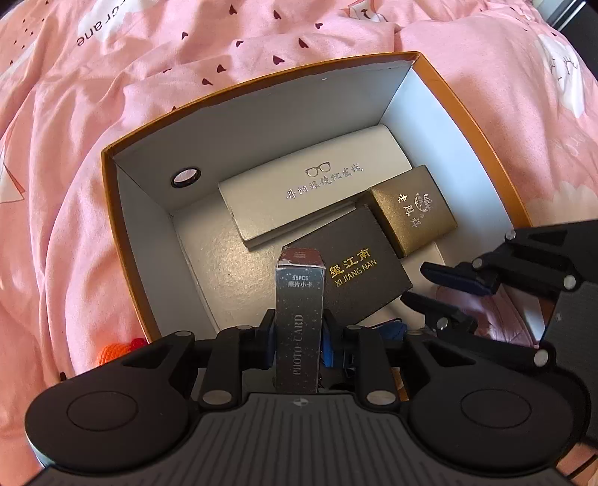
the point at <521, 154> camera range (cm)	18.1
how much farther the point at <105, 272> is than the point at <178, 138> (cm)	4.7
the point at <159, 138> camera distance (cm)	13.3
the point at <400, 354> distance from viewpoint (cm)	9.0
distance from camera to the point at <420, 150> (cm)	20.9
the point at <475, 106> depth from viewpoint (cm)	19.4
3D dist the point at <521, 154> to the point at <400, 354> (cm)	22.3
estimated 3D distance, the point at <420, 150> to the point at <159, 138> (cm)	19.6
